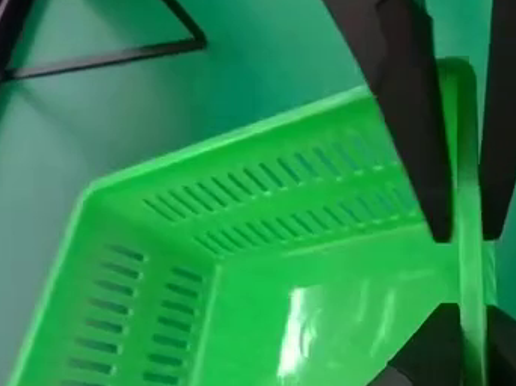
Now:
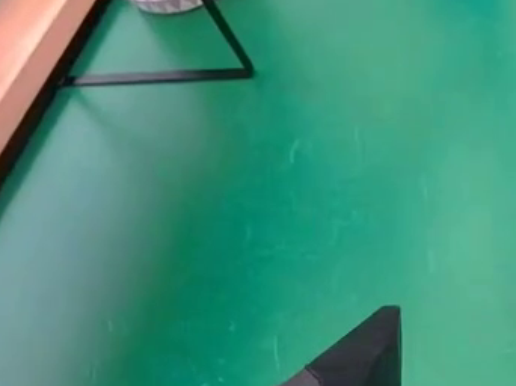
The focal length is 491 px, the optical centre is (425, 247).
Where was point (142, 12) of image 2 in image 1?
out of view
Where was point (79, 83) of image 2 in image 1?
[19, 76]
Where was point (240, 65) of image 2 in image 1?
[190, 35]
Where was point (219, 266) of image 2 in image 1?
hidden
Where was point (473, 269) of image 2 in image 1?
hidden
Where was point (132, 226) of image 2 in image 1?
hidden
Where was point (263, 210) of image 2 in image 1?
hidden
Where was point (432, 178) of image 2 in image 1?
hidden
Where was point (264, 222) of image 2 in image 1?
hidden
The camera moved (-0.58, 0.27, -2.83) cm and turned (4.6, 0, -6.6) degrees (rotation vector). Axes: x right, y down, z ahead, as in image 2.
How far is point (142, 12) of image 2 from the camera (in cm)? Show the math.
Match in image 1: out of view, so can't triangulate
Depth by eye ≈ 49.1 cm
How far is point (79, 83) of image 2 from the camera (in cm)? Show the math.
Match in image 1: (19, 76)
Lens distortion: too large to triangulate
Depth by eye ≈ 45.5 cm
